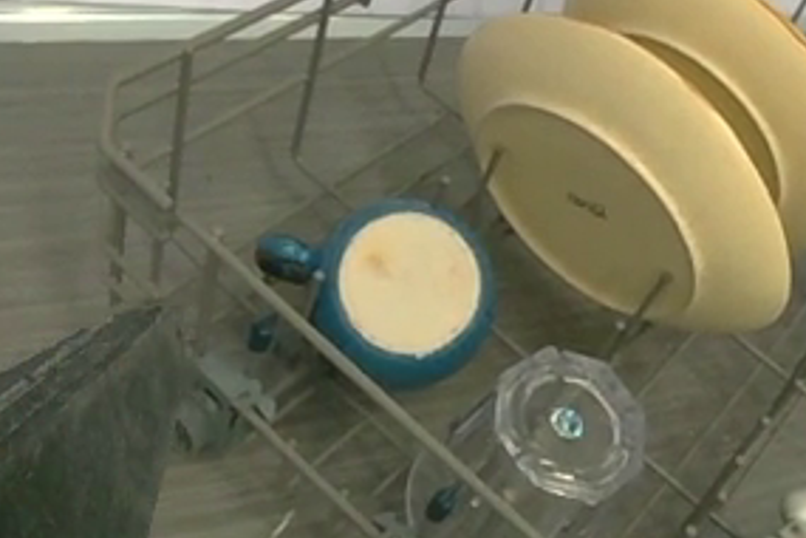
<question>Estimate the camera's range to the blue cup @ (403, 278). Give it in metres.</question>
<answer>0.477 m.</answer>
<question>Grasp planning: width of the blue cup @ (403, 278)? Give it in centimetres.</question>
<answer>8.0 cm.</answer>
